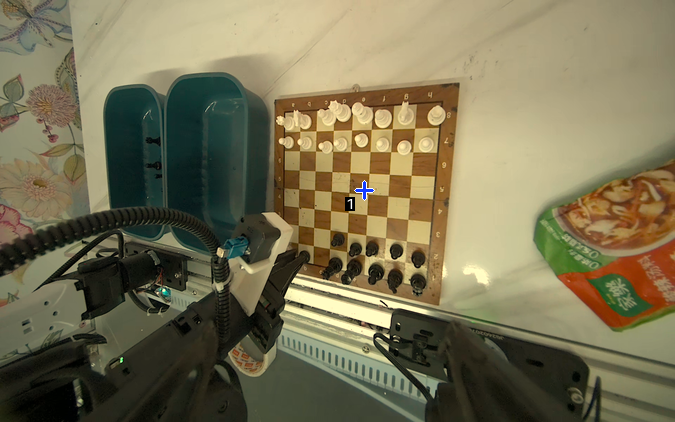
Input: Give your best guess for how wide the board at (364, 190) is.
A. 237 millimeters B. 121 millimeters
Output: A. 237 millimeters
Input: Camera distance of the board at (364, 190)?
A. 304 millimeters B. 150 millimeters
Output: A. 304 millimeters
